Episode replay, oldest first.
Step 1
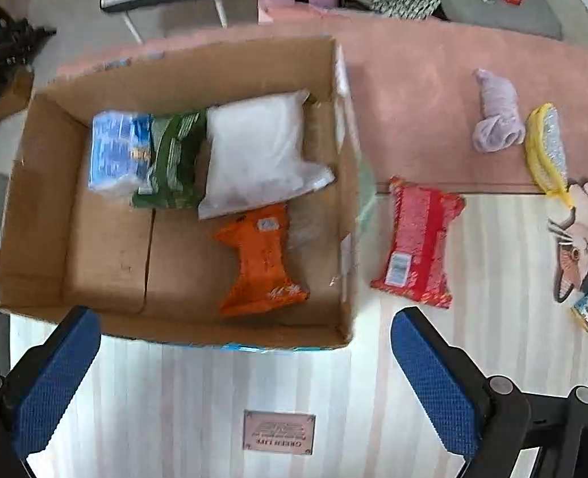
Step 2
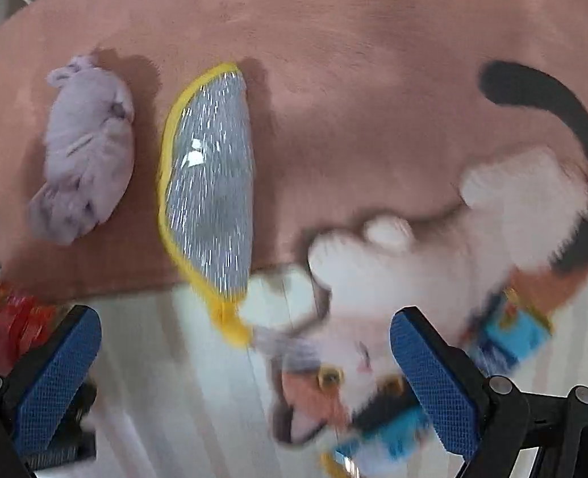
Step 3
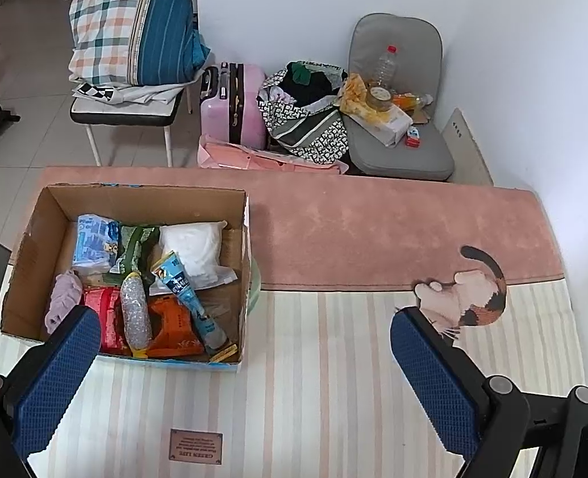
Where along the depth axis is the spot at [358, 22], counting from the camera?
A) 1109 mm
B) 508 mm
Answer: A)
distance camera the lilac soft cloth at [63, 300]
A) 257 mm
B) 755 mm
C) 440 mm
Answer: C)
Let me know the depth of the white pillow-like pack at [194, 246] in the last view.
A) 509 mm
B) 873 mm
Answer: A)
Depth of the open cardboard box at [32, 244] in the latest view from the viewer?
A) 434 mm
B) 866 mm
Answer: A)
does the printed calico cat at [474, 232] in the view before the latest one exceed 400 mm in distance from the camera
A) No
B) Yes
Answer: A)
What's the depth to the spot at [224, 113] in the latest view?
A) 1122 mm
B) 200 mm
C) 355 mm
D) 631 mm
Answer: A)
